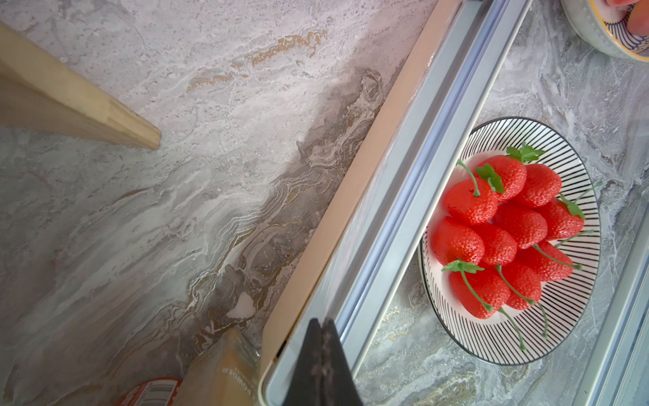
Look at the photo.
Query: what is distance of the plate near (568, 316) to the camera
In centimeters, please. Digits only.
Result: 21.8
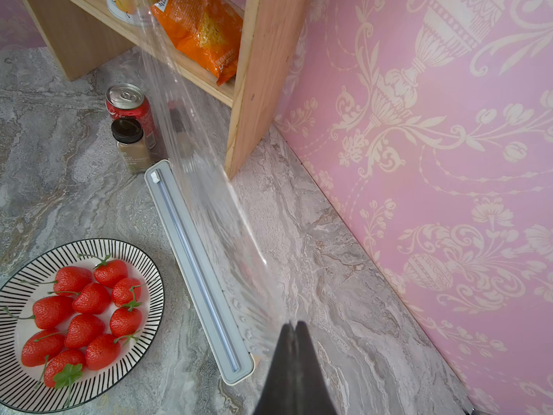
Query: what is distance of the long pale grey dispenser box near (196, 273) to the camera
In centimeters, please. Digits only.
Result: 33.2
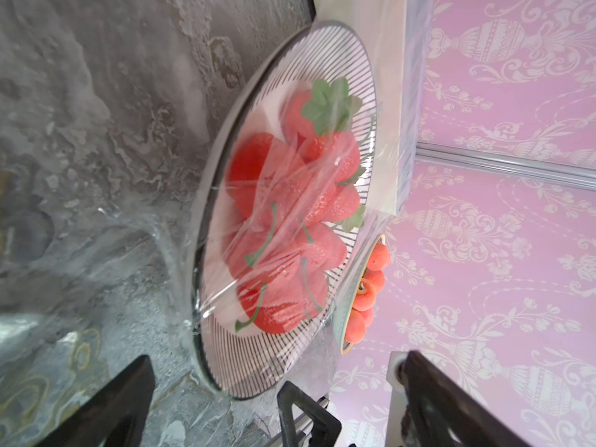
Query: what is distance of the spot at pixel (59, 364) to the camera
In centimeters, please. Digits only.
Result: 8.6
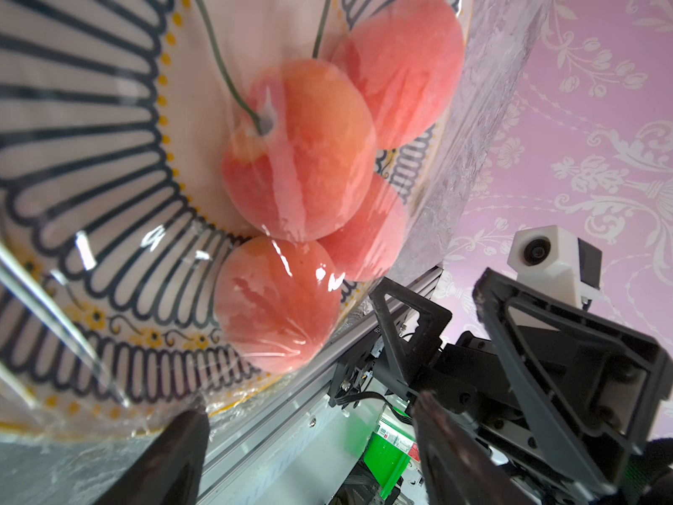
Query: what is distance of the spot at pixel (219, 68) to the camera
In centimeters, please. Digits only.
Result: 7.8
